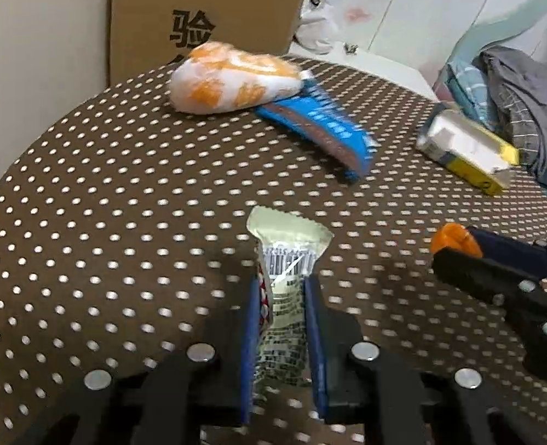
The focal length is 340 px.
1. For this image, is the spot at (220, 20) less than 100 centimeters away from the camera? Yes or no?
yes
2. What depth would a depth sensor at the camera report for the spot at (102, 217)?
16.6 centimeters
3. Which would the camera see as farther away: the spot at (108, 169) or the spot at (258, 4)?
the spot at (258, 4)
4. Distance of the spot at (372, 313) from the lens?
17.4 centimeters
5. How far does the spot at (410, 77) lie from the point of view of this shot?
126.1 centimeters
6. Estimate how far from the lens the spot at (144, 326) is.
14.0 centimeters
